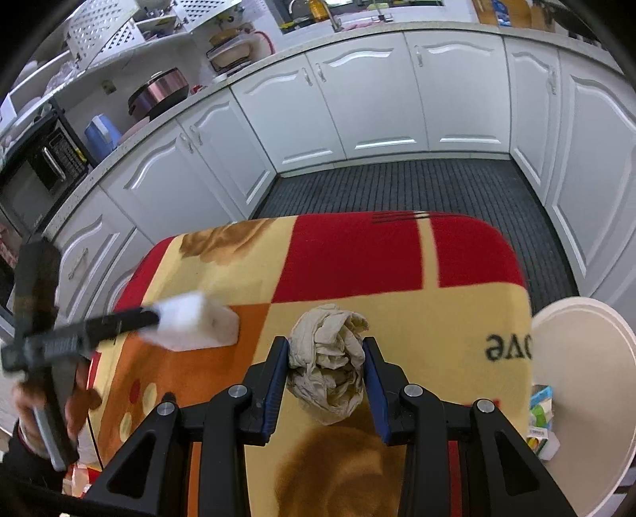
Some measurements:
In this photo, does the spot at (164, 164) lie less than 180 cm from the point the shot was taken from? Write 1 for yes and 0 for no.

1

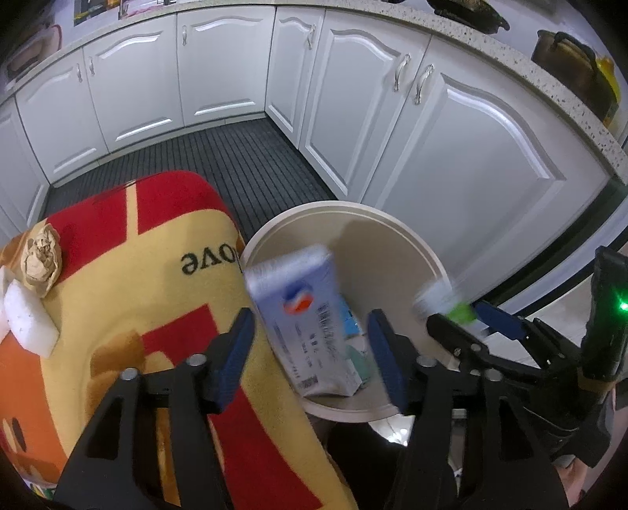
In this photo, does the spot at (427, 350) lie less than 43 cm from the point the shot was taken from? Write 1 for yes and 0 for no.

1

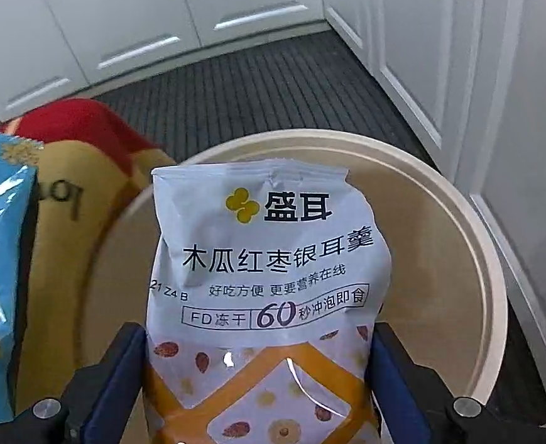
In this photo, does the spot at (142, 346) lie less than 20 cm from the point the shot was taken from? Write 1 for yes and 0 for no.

1

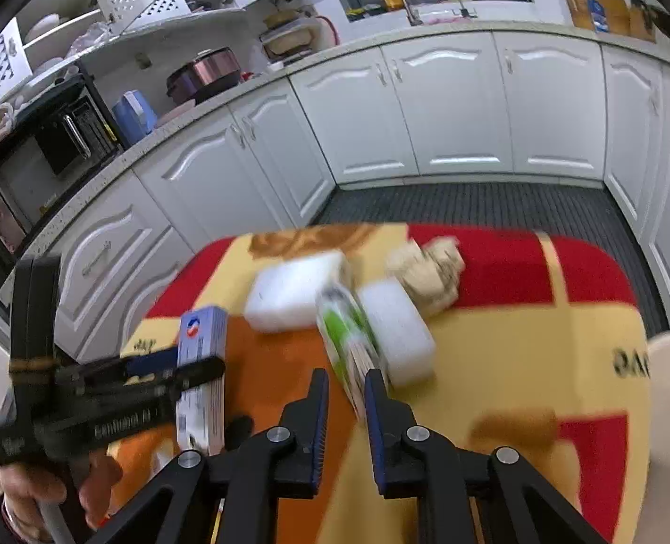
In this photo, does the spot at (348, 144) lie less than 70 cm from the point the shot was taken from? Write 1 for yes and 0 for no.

0

